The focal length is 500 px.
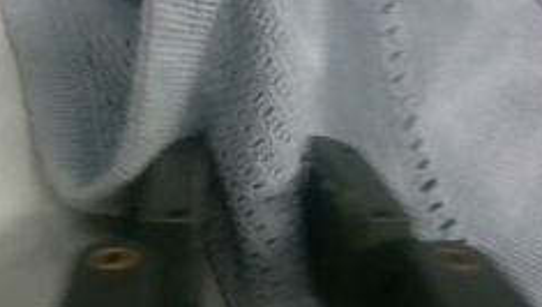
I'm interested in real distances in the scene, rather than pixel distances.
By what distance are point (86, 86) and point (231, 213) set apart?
36mm

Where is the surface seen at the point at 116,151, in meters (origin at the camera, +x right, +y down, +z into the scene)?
(-0.028, 0.000, 0.087)

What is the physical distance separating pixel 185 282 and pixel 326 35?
0.388 feet

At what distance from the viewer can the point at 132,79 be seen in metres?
0.094

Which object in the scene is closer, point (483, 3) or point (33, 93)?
point (33, 93)

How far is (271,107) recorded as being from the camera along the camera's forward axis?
9.7 cm

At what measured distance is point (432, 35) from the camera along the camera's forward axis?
20.4 centimetres

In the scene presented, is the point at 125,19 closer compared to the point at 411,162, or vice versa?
the point at 125,19

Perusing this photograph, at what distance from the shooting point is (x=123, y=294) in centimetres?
6.1

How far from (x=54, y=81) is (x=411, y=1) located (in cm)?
15.6

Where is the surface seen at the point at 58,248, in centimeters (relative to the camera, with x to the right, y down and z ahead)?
(-4.0, 1.8, 9.0)

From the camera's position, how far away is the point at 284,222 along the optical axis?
95mm

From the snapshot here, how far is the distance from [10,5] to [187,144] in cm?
4.8

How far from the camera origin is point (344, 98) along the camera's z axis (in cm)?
16.3

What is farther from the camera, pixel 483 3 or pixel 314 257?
pixel 483 3

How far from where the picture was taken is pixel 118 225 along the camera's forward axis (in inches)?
3.38

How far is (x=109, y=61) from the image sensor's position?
0.094 meters

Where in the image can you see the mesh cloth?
(469,61)
